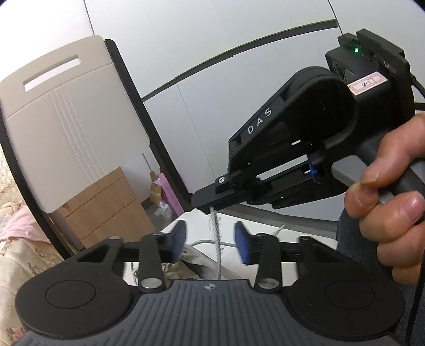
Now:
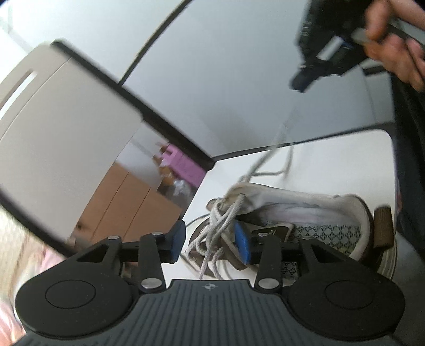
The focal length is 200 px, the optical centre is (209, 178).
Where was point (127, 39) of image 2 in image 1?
[171, 58]
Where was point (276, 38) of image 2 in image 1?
hidden
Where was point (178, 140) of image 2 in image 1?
[171, 174]
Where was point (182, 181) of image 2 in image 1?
[167, 206]
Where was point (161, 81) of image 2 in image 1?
[184, 109]
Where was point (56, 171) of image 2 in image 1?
[62, 154]
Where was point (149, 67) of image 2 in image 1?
[180, 93]
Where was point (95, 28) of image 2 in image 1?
[149, 34]
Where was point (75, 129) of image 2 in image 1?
[90, 127]
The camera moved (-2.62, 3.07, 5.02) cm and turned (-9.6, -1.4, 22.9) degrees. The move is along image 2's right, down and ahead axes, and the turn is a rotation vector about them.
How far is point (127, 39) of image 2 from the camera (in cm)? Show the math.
Same point in image 1: (171, 58)
Lens distortion: too large to triangulate
Depth by eye ≈ 62.2 cm
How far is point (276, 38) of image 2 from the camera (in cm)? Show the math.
Same point in image 1: hidden, so can't triangulate
Depth by eye ≈ 45.5 cm
